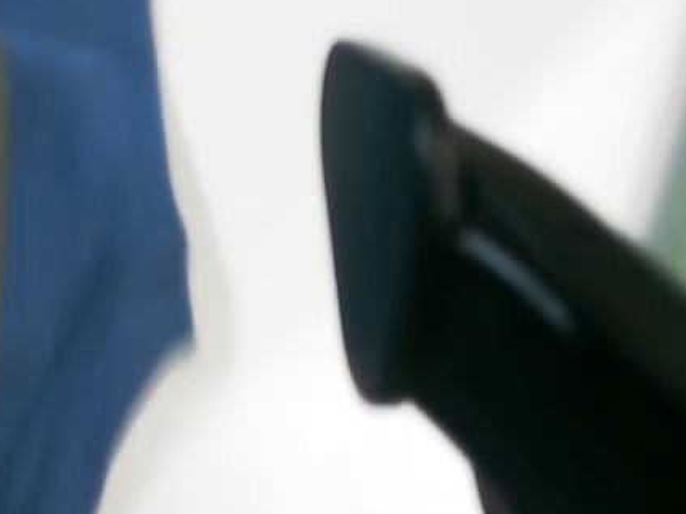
Which sits further from the lens, pixel x=548, y=93 or pixel x=32, y=50?
Pixel x=548, y=93
What distance is pixel x=143, y=73 from the camera at?
22.9cm
Does pixel x=291, y=12 sit beyond the 10cm mark from the camera? Write 1 for yes and 0 for no.
1
